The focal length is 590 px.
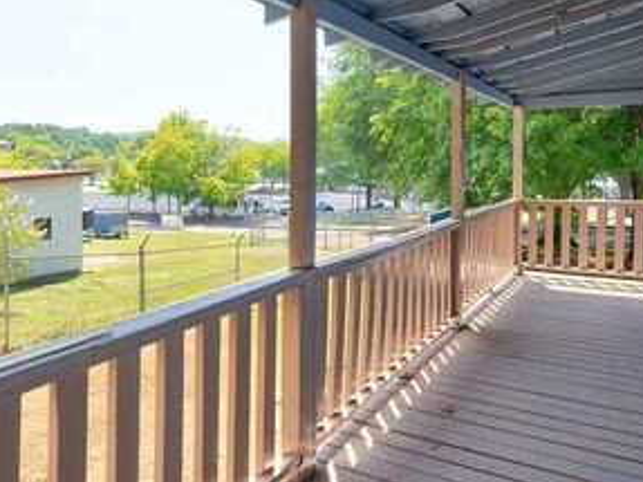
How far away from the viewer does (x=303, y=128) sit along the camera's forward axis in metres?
2.31

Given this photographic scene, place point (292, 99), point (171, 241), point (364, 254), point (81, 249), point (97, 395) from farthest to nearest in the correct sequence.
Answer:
point (171, 241)
point (81, 249)
point (97, 395)
point (364, 254)
point (292, 99)

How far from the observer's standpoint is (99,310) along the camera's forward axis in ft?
30.8

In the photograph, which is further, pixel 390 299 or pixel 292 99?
pixel 390 299

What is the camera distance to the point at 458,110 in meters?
4.62

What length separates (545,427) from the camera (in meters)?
2.98

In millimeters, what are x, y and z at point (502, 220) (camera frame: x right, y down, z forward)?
(1890, -252, 6155)

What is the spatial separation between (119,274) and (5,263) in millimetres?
3956

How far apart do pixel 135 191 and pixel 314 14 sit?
63.3ft

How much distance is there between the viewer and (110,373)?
1654mm

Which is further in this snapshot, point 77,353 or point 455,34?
point 455,34

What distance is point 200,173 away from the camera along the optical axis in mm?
21578

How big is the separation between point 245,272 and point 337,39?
422 inches

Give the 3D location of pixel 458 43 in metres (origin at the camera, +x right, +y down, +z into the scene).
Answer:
(0.92, -1.34, 3.80)

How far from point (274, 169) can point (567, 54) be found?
70.4 feet

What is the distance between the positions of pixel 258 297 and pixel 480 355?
7.54ft

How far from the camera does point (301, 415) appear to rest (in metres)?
2.50

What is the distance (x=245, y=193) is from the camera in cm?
2430

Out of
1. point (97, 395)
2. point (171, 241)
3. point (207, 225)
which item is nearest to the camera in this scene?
point (97, 395)

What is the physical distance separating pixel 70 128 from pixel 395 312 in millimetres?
14316

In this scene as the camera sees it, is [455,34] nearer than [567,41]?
Yes

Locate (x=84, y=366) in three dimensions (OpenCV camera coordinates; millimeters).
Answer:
(-594, 300, 1524)

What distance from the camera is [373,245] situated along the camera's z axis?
3.12 m
